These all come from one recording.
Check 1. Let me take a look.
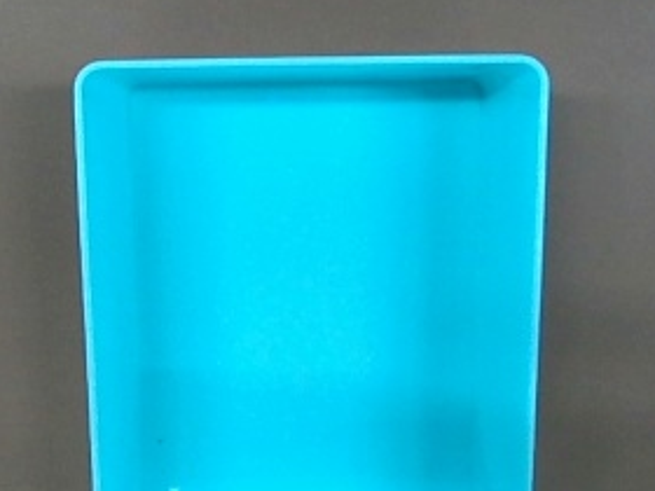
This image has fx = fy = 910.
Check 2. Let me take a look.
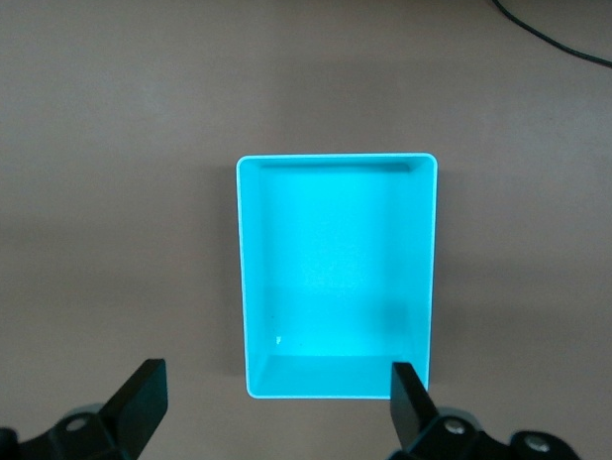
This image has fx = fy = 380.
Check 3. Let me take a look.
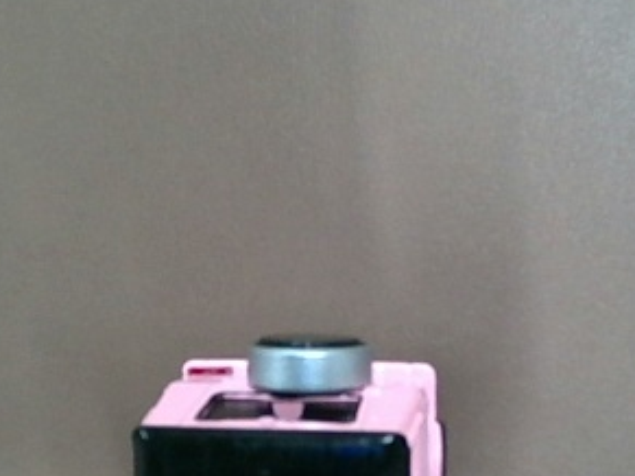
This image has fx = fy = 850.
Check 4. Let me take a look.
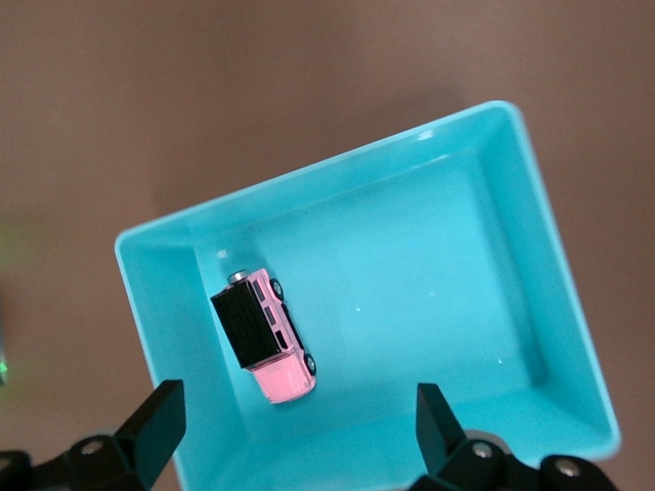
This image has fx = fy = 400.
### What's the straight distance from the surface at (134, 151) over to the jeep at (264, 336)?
24.9 cm

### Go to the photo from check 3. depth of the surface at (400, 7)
16.9 cm

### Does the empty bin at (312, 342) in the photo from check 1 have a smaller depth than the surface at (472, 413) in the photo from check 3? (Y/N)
N

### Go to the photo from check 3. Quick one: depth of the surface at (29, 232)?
17.9 cm

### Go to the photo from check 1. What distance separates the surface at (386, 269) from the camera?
57.5 cm

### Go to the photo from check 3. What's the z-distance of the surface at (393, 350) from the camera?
16.7 cm

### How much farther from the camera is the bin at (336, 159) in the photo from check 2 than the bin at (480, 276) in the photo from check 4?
14.3 cm

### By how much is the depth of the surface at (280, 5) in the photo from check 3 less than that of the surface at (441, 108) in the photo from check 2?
36.3 cm

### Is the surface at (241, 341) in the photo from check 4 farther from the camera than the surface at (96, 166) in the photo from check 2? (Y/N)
N

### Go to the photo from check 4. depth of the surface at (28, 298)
45.6 cm

